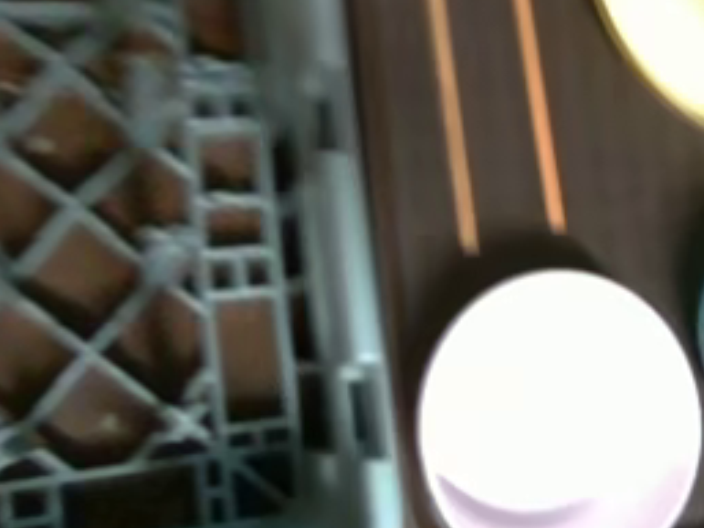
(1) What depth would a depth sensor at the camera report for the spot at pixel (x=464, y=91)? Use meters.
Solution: About 0.394 m.
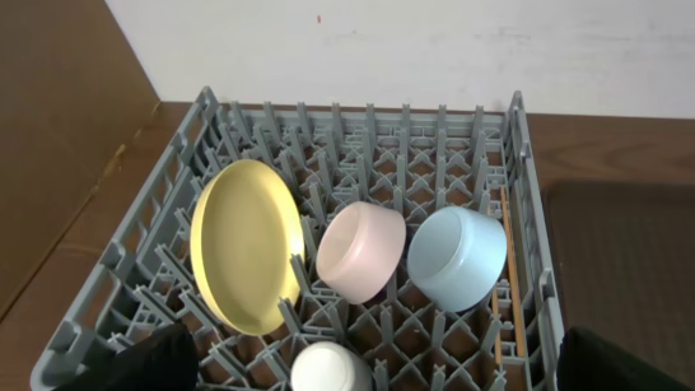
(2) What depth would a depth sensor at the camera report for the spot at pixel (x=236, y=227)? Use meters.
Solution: About 0.447 m.
